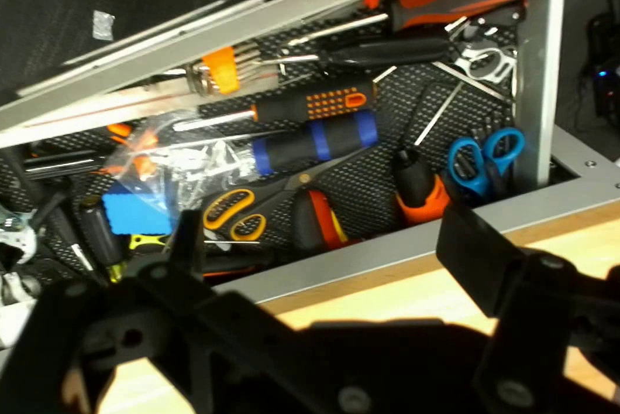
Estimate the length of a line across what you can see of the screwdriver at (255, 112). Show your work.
True size ≈ 18.5 cm
Opposite edges: (173, 129), (374, 89)
Size in the image = √((374 - 173)² + (129 - 89)²) = 205 px
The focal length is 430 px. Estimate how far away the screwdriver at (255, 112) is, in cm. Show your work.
Depth = focal length × true size / size in the image = 430 × 18.5 / 205 = 38.8 cm
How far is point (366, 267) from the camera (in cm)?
41.6
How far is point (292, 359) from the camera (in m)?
0.074
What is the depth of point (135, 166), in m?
0.404
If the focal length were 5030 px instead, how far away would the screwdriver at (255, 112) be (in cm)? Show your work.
Depth = focal length × true size / size in the image = 5030 × 18.5 / 205 = 453.9 cm
